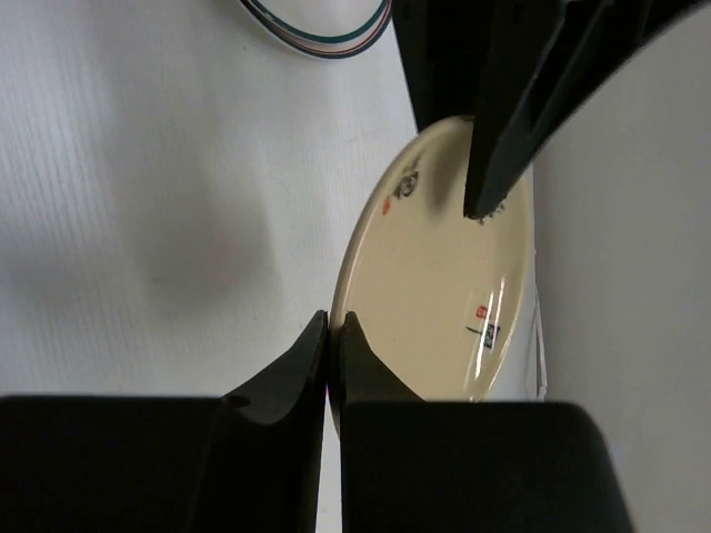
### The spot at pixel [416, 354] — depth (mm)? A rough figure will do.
194

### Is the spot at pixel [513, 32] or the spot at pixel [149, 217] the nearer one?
spot at pixel [513, 32]

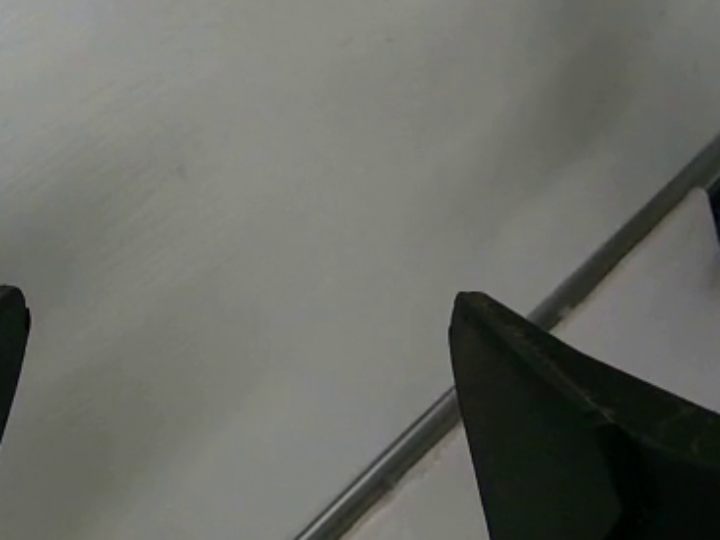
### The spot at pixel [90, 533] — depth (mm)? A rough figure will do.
344

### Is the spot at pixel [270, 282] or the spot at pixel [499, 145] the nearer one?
spot at pixel [270, 282]

